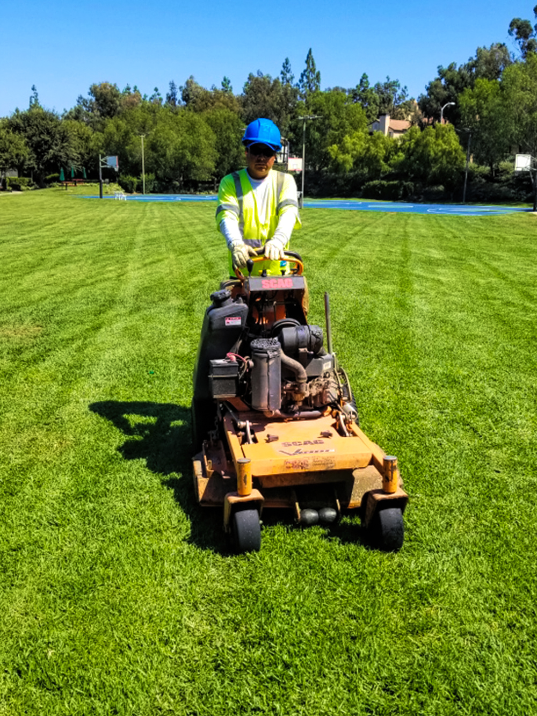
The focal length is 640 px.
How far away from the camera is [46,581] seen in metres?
3.50

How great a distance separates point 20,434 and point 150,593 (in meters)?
2.64

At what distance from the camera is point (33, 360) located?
297 inches

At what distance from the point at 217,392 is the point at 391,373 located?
138 inches

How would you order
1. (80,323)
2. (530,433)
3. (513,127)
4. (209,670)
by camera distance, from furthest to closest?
(513,127), (80,323), (530,433), (209,670)

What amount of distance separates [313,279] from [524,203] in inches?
1714

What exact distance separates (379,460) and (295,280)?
4.21 feet

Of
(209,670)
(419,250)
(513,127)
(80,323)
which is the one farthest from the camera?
(513,127)

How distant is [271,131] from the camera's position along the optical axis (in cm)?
449

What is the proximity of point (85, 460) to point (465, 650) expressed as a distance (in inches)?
122

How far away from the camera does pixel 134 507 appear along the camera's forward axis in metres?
4.27

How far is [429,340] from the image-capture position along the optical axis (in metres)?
8.41

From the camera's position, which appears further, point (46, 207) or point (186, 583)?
point (46, 207)

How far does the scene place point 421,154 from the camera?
62.9 metres

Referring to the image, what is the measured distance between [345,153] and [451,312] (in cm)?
6684

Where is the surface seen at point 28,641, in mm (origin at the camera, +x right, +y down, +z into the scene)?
(-1147, 1354, 3084)

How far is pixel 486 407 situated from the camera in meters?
6.14

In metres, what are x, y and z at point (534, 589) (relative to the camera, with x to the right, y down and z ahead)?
(1.43, 1.25, 3.47)

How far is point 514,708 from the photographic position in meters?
2.74

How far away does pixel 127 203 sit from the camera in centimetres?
4616

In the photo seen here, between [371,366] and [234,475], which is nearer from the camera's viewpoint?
[234,475]

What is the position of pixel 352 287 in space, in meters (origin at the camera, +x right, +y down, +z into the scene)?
(1.52, -1.29, 11.71)

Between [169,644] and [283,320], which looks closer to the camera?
[169,644]
